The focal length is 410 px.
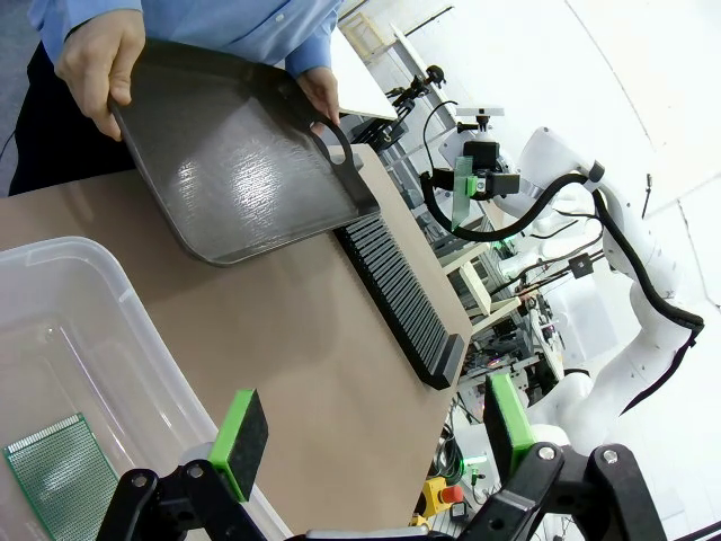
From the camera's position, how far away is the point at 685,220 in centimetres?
334.9

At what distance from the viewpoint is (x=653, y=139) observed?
10.616 feet

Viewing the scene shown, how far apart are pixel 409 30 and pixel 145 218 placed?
418.6 centimetres

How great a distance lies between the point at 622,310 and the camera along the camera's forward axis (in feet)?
11.37

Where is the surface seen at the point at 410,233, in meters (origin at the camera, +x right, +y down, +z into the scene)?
(0.126, -0.108, 1.020)

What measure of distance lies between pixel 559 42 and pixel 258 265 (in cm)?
414.3

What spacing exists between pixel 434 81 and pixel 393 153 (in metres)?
0.99

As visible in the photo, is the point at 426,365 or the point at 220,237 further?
the point at 426,365

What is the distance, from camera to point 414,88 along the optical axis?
6.774 ft

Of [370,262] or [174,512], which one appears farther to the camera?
[370,262]

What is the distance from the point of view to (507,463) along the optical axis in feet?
0.36

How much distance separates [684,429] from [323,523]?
3.85 meters

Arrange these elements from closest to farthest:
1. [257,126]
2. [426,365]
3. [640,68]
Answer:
1. [257,126]
2. [426,365]
3. [640,68]

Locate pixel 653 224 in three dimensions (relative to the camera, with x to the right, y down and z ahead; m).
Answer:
(3.108, -0.549, 3.525)

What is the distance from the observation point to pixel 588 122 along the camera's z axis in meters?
3.44

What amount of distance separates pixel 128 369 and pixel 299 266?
351mm

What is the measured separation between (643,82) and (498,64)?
1.56m

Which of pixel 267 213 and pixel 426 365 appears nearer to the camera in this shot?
pixel 267 213

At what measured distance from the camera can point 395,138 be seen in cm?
348.7

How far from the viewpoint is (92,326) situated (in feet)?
0.87

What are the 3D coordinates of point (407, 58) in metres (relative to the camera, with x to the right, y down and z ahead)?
(0.403, -1.884, 3.168)

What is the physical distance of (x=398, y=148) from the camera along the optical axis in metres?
3.92

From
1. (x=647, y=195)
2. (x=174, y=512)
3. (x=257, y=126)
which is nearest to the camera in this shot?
(x=174, y=512)
